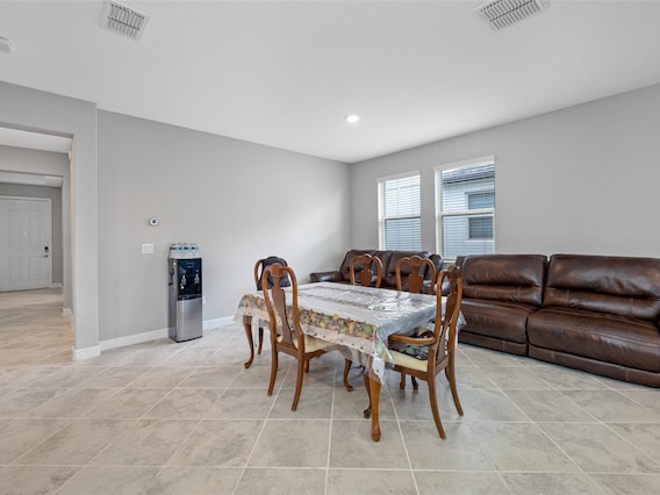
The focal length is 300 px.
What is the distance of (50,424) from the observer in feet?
6.79

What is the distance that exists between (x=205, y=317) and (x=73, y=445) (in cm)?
241

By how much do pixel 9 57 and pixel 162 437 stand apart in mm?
3216

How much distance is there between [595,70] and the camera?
2750 millimetres

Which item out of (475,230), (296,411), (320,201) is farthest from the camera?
(320,201)

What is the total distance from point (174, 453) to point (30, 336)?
373 centimetres

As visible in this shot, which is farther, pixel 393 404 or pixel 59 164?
pixel 59 164

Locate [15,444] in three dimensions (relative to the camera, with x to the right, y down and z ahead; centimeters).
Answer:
(-194, 121, 187)

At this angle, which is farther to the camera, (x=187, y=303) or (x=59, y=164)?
(x=59, y=164)

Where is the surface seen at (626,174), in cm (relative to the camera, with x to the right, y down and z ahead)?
(321, -79, 319)

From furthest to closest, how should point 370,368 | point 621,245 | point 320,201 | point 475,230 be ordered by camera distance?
point 320,201 → point 475,230 → point 621,245 → point 370,368

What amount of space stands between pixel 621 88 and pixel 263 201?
181 inches

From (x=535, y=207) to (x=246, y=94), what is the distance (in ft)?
12.4

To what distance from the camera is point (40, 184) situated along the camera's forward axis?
7.48 meters

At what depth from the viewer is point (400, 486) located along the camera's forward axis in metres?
1.50

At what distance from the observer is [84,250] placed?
327 centimetres

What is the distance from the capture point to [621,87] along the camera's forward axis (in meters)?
3.06

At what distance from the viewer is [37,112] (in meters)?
3.04

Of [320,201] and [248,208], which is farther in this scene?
[320,201]

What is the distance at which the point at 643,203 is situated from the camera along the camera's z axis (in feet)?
10.2

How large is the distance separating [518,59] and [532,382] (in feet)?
9.15

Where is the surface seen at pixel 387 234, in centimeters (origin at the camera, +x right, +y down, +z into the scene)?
(110, -26, 571)

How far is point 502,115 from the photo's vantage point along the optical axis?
377cm
